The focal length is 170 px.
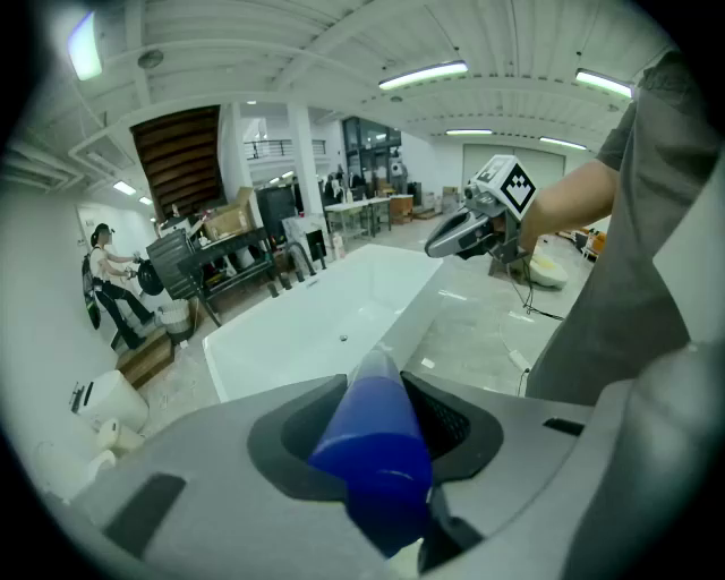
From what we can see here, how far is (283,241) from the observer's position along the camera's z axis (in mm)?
2633

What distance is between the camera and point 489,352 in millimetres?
1135

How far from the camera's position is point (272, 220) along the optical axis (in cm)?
241.3

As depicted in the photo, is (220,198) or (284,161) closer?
(220,198)

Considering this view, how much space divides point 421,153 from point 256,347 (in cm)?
692.9

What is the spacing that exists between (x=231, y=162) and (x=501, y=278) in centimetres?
428.1

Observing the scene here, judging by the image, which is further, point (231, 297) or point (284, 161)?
point (284, 161)

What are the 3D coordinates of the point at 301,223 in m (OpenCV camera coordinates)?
(-0.884, -0.897, 2.125)

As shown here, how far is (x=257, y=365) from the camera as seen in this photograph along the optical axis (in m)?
0.89

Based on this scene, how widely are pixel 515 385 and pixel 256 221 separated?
11.340ft

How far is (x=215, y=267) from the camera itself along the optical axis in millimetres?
2019

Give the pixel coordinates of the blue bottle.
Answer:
[374, 442]

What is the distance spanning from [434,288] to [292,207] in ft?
8.73

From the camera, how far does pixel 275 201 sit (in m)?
2.35

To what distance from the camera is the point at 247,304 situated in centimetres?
206.1

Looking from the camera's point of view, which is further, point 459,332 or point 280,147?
point 280,147

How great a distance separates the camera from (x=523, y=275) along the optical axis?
1.75 metres

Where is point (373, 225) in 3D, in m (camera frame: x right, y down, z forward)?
(0.117, -1.437, 3.666)
